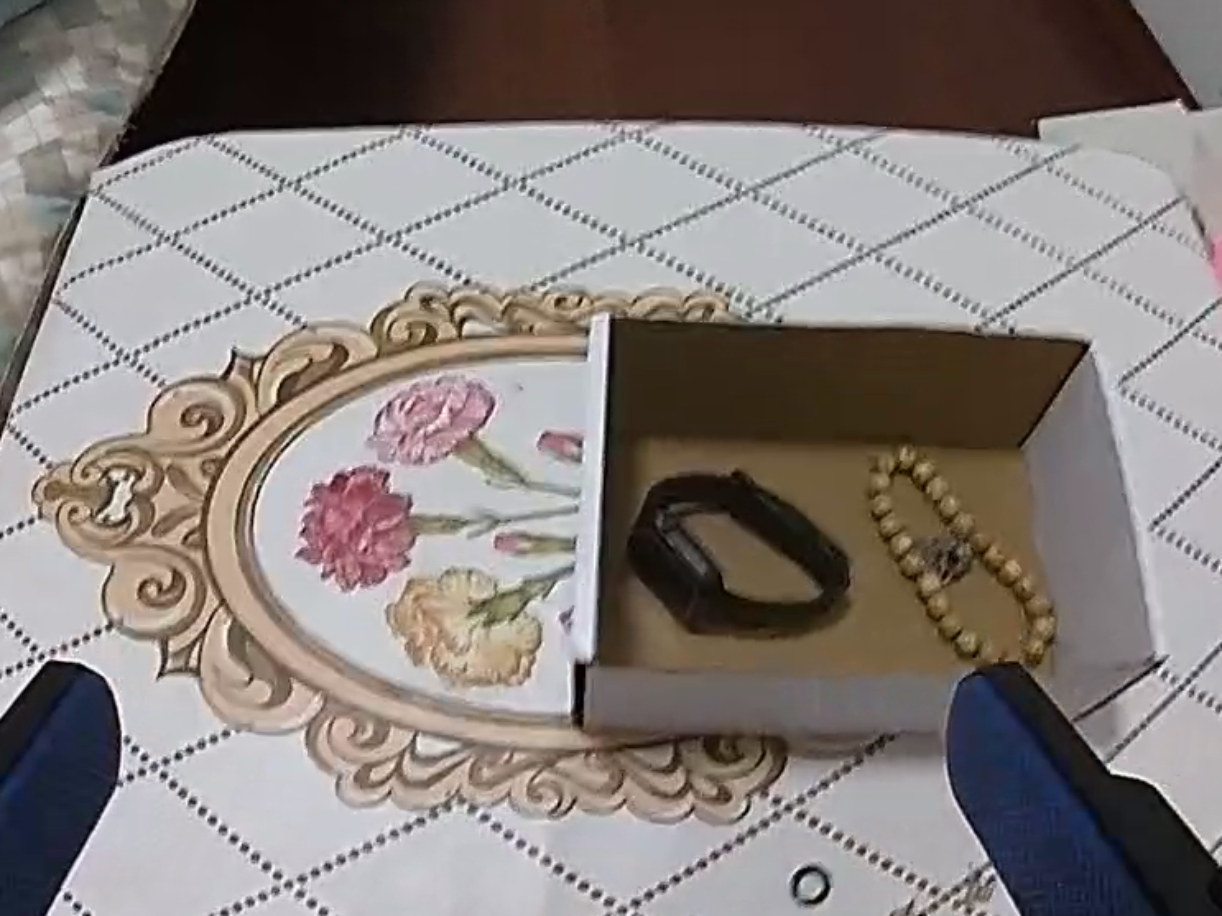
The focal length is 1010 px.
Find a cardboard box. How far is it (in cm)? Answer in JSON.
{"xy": [1015, 418], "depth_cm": 35.3}
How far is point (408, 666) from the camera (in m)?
0.333
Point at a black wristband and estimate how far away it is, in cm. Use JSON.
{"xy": [668, 559], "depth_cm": 32.7}
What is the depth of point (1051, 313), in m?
0.409
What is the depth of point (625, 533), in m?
0.356
